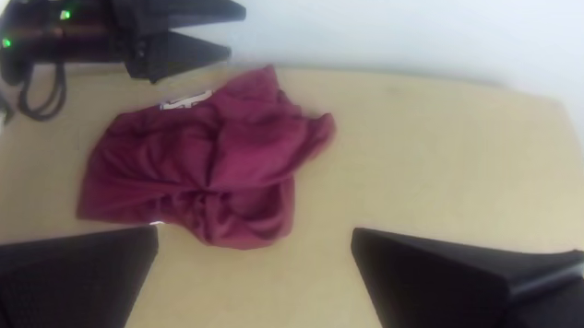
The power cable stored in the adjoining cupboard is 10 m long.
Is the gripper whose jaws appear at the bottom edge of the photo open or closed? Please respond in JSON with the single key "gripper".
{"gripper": "open"}
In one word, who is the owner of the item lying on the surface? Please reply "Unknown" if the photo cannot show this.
Unknown
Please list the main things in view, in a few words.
Crumpled dark red cloth, tan surface, black gripper jaws, pale background
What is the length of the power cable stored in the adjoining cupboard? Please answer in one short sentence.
The power cable is 10 m long.
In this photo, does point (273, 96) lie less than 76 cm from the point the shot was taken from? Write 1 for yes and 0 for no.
1
